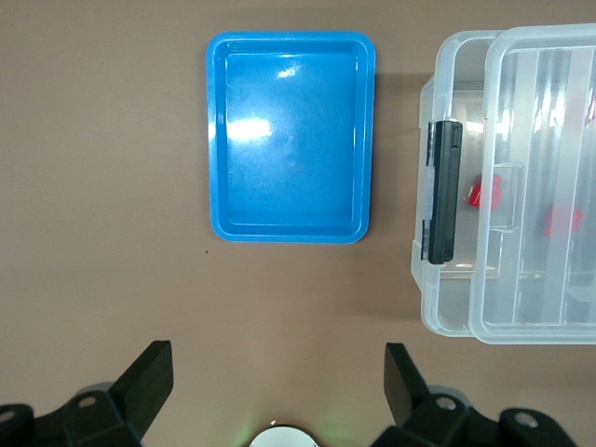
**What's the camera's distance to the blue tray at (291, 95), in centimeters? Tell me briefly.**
Along the camera's viewing axis, the blue tray at (291, 95) is 59.3 cm out.

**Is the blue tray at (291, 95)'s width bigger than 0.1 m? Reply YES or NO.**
YES

